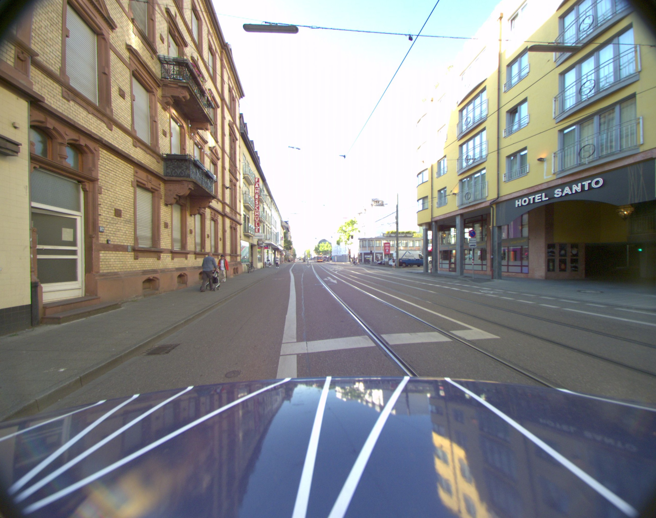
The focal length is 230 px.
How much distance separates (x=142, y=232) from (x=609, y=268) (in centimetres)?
3383

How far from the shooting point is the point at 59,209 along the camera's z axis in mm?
5445

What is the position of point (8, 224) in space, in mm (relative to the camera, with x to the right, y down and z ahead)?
(-5803, -663, 4173)

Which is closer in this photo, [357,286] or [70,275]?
[70,275]

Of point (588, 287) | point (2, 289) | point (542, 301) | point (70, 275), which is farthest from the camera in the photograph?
point (588, 287)

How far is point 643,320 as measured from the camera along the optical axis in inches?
245

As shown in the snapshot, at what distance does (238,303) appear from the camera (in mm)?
9194

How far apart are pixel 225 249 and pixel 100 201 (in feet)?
33.6

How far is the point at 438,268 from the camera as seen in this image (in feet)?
84.8

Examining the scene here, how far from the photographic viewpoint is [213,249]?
15.2 meters

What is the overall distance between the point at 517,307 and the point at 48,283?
42.6 ft

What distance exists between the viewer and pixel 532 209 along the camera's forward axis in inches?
494

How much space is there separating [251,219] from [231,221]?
28.3 ft

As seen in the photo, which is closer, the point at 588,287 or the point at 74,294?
the point at 74,294

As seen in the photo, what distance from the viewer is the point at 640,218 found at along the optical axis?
1301 centimetres

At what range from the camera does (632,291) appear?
9975mm

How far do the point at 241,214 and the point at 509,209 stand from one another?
20.8m

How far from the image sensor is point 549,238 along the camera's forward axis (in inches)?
575

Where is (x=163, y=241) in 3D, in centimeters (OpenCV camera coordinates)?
(-665, -80, 926)

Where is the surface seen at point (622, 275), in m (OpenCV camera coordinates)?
(23.13, 1.08, 18.20)

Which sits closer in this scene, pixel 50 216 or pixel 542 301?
pixel 50 216

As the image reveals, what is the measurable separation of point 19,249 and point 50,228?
4.69 ft

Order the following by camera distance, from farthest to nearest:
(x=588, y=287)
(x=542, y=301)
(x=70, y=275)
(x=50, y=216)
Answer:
1. (x=588, y=287)
2. (x=542, y=301)
3. (x=70, y=275)
4. (x=50, y=216)
